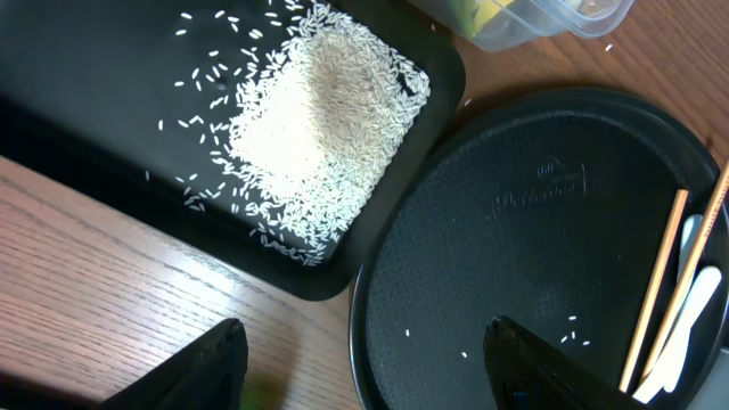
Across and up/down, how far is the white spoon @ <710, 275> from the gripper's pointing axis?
Right: 12.5 inches and down: 5.3 inches.
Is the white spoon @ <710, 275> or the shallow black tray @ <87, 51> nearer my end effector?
The shallow black tray.
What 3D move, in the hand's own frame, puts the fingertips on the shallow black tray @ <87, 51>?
Left: 6.8 inches, up: 2.3 inches and forward: 6.8 inches.
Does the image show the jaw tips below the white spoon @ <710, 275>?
Yes.
